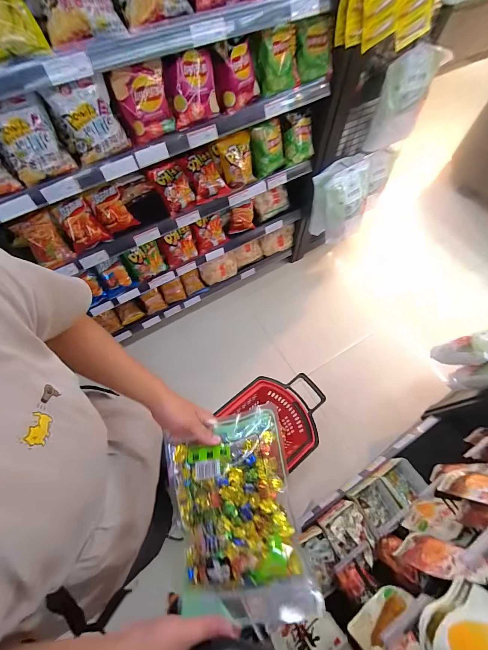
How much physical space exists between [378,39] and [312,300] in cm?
125.2

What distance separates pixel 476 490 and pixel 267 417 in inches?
24.18

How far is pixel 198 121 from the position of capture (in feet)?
3.075

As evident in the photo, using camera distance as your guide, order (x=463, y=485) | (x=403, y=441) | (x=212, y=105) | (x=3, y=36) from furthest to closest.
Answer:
(x=403, y=441)
(x=212, y=105)
(x=463, y=485)
(x=3, y=36)

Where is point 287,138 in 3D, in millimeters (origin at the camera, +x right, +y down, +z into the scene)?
(191, -810, 1268)

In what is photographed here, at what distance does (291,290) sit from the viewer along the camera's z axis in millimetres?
1952

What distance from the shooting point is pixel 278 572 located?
1.285 feet

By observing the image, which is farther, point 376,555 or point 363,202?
point 363,202

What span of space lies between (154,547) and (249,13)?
5.342ft

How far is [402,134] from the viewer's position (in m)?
1.394

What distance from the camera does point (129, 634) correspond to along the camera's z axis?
0.362 meters

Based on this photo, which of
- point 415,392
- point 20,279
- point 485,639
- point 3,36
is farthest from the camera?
point 415,392

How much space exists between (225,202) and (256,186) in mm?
157

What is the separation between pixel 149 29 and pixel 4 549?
1.070 meters

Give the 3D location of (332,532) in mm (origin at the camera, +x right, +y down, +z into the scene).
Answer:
(325, 759, 1069)

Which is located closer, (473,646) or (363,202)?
(473,646)

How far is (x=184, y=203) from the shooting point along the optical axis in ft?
3.857

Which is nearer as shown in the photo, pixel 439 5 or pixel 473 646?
pixel 473 646

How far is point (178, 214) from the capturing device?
1.181 meters

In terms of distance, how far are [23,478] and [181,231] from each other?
1.207 m

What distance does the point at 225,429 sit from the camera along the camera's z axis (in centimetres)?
46.6

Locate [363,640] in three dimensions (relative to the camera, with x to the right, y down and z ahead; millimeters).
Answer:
(244, 646, 598)

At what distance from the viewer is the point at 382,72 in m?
1.210
